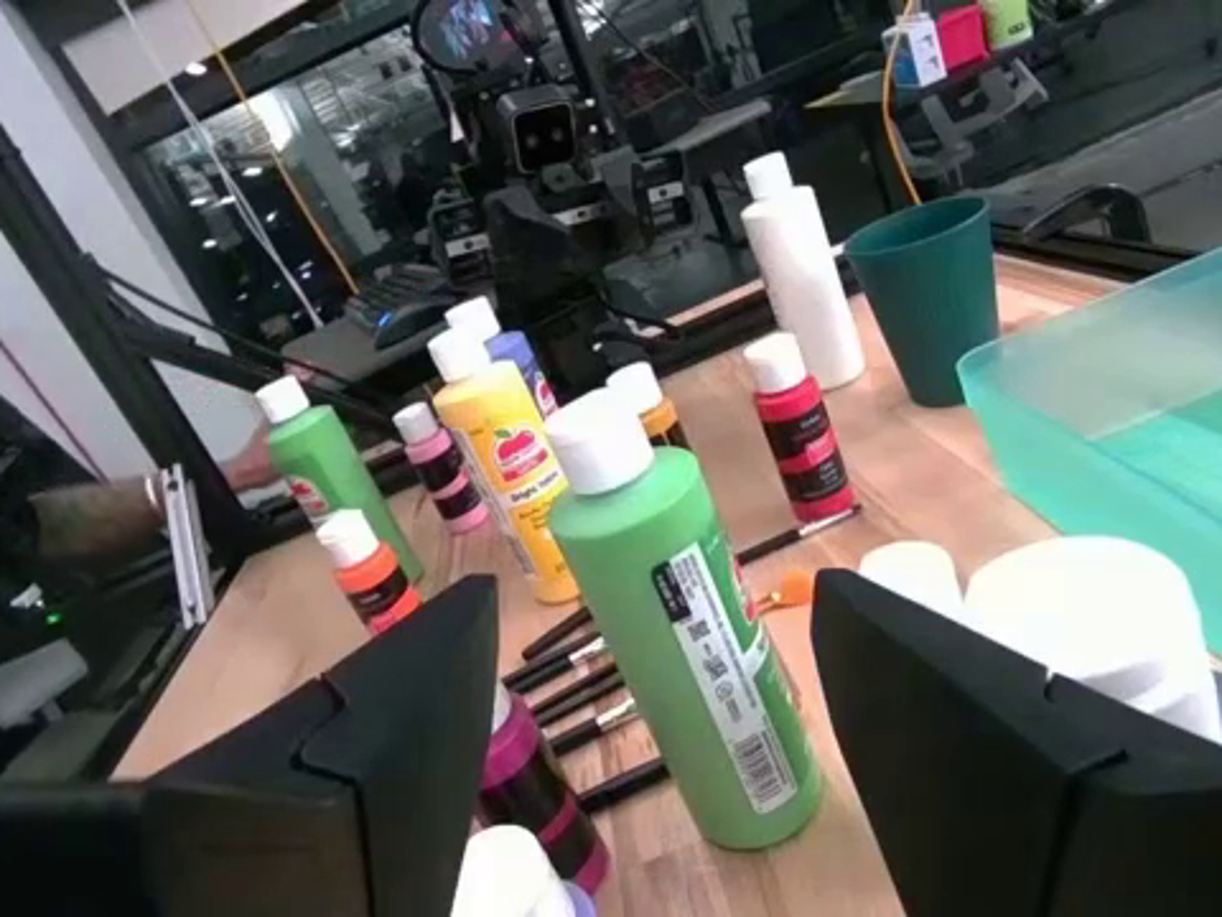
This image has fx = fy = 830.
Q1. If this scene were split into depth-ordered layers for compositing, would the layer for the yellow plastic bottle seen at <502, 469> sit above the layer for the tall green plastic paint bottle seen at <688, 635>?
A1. No.

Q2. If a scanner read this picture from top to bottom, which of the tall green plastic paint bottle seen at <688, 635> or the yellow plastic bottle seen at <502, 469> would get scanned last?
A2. The tall green plastic paint bottle.

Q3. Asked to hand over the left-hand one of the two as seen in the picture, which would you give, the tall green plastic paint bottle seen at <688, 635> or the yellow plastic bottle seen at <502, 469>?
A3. The yellow plastic bottle.

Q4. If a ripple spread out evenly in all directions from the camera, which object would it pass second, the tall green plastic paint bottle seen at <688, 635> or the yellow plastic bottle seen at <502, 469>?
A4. The yellow plastic bottle.

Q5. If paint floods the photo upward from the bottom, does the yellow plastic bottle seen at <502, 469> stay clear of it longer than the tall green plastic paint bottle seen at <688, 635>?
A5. Yes.

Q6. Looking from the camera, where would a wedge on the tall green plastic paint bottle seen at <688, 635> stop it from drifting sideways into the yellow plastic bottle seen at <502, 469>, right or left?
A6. Left.

